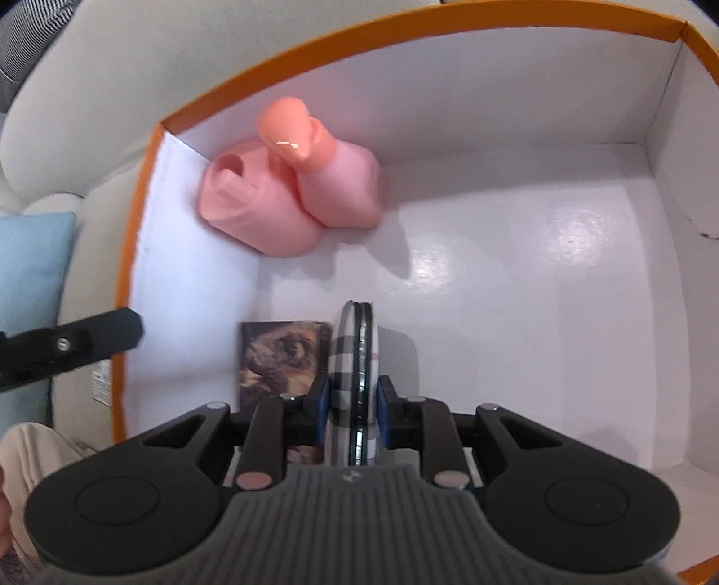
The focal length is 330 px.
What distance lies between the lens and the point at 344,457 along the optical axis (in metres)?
0.12

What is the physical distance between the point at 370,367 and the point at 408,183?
133mm

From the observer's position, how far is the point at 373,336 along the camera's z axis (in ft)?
0.43

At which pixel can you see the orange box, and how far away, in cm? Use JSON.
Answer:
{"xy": [135, 252], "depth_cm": 14.0}

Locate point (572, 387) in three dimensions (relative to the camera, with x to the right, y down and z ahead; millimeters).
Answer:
(117, 45, 146)

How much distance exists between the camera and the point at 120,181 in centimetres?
38.6

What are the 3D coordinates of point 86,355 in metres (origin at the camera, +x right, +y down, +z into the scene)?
(-0.108, 0.021, 0.102)

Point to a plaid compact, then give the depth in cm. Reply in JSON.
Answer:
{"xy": [353, 360], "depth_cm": 12.4}

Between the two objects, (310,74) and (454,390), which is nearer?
(310,74)

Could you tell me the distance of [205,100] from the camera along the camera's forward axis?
0.14 m

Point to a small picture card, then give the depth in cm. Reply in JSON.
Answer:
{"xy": [283, 356], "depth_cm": 18.8}

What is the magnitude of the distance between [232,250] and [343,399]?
139mm

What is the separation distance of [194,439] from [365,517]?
0.144 feet

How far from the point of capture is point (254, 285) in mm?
230

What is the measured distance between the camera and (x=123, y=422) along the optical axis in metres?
0.12

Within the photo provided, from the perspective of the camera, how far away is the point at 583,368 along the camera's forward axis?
0.15m

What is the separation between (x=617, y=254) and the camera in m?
0.15

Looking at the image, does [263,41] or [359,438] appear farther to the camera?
[263,41]

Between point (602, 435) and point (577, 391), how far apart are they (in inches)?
1.25

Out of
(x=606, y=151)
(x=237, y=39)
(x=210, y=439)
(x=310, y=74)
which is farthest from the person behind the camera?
(x=237, y=39)
